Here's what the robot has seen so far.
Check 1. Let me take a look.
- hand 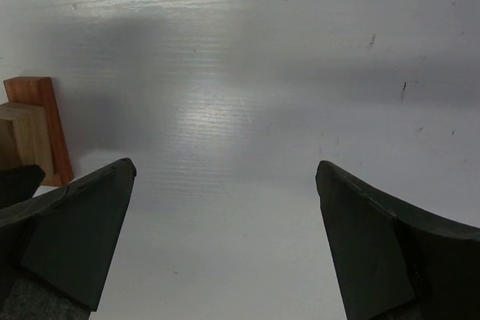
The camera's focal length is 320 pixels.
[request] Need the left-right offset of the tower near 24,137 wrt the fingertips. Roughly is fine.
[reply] 14 cm to the left
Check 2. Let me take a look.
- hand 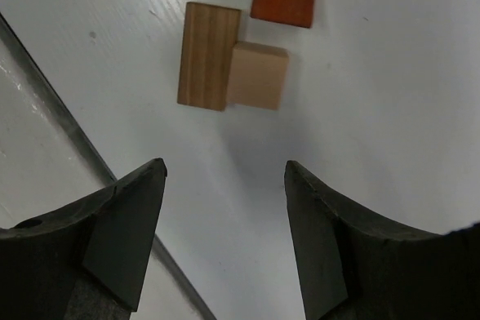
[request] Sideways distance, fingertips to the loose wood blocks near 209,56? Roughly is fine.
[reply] 1 cm to the left
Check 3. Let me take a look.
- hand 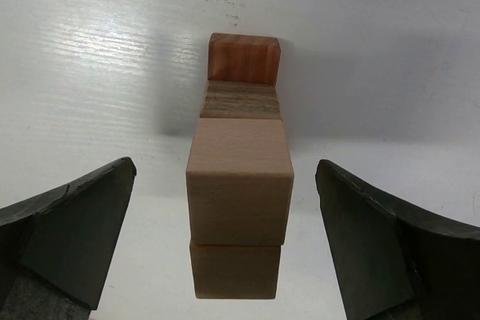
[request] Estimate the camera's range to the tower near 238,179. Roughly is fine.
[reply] 9 cm
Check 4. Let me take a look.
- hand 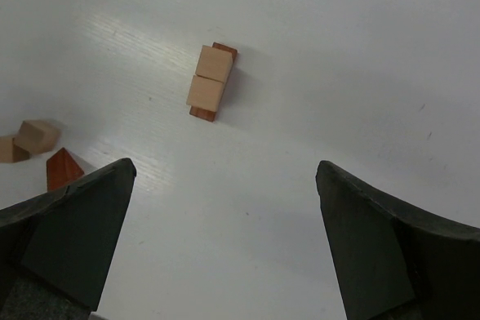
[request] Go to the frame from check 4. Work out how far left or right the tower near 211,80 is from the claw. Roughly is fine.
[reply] 2 cm to the left
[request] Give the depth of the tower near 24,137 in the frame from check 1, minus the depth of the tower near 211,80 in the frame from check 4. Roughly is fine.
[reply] -9 cm
